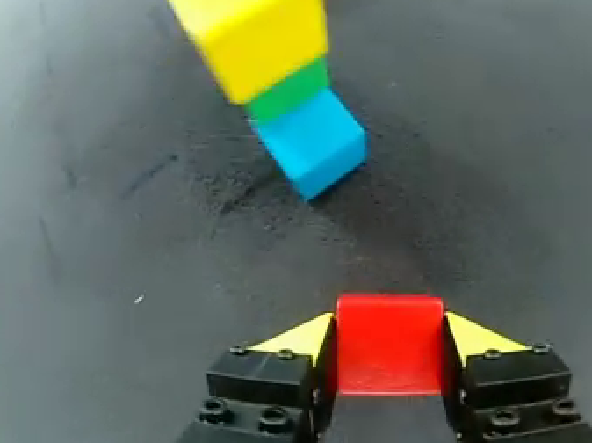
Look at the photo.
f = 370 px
Guess how far the spot at pixel 187,125 is from the lens. [cm]
17.0
Guess how far the spot at pixel 262,167 is from the lens. [cm]
16.0
Guess how far the spot at pixel 355,345 is from the lens. [cm]
10.4
Guess how far the spot at pixel 166,331 is from the lens. [cm]
15.6
Guess how far the spot at pixel 266,157 is from the lens. [cm]
16.1
Guess how far the spot at pixel 385,203 is from the lens. [cm]
14.9
